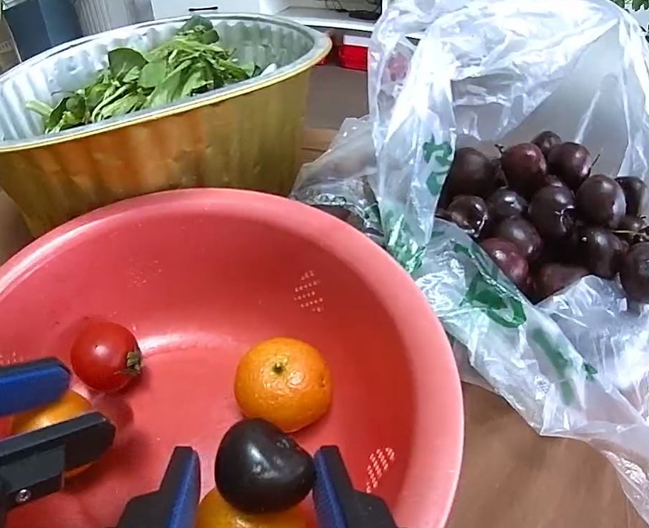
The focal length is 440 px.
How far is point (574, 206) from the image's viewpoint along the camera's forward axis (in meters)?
0.203

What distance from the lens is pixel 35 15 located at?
5.168 feet

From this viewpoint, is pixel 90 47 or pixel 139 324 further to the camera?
pixel 90 47

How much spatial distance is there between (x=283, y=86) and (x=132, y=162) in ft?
0.269

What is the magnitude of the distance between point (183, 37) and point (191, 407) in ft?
0.897

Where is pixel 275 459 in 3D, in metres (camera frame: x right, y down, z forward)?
(-0.012, 0.050, 0.104)

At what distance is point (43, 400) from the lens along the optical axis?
4.95 inches

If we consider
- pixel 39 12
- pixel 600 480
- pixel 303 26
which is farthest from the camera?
pixel 39 12

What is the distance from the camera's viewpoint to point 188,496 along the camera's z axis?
87 mm

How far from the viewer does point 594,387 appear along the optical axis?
0.148m

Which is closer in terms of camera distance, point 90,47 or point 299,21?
point 90,47

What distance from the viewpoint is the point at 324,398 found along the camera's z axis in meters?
0.157

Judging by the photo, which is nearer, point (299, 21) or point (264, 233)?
point (264, 233)

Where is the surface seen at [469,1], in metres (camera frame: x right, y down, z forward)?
(0.076, -0.133, 0.181)

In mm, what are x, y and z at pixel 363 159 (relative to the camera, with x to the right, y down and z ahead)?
(20, -52, 214)

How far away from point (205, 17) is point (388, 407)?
0.334m

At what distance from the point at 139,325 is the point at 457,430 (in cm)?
14.7

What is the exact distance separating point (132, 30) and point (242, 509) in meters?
0.373

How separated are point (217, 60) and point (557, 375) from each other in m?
0.274

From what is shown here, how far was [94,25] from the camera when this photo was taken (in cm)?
164.1

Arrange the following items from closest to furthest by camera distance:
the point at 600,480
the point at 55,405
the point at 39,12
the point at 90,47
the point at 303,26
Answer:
the point at 55,405 < the point at 600,480 < the point at 303,26 < the point at 90,47 < the point at 39,12

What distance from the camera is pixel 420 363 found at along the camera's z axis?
13.0 centimetres

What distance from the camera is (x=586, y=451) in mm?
166
